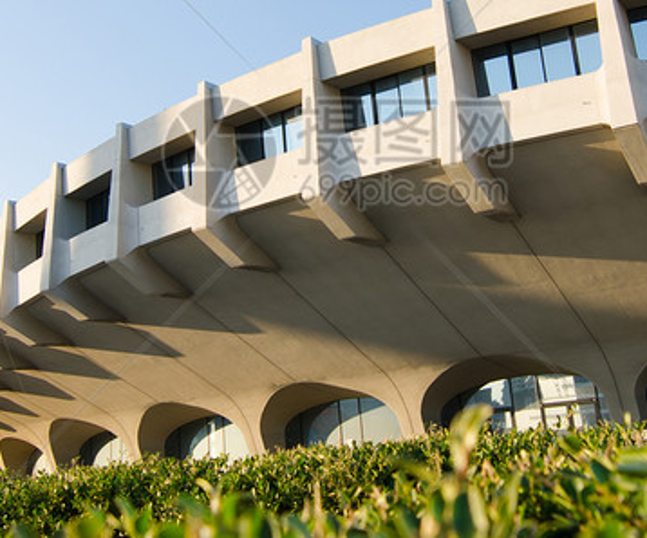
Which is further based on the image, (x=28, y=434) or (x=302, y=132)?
(x=28, y=434)

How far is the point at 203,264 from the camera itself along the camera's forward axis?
19979mm

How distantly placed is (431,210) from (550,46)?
4.26 metres

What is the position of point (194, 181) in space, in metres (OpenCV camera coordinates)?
(-3.06, -2.14, 18.81)

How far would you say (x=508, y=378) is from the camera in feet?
83.0

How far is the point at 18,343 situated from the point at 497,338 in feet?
50.7

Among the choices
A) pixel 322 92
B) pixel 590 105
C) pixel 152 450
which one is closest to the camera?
pixel 590 105

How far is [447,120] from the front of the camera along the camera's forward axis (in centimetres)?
1509

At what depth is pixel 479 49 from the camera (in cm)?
1666

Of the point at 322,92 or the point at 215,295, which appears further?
the point at 215,295

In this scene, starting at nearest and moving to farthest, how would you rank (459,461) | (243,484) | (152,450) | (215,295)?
(459,461) → (243,484) → (215,295) → (152,450)

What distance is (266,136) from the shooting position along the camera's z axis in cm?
1916

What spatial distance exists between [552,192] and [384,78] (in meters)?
4.61

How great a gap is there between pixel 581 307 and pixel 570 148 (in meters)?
5.60

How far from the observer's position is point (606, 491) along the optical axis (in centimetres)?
335

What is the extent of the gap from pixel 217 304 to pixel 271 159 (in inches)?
224

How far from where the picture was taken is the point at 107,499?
1331 cm

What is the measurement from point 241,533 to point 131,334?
22761 millimetres

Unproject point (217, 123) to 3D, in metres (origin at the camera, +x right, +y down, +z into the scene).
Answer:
(-2.54, -3.54, 18.86)

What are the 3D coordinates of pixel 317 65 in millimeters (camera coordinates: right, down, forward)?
(-143, -4569, 17320)

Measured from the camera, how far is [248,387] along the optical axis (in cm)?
2630

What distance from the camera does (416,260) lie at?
18.6 meters
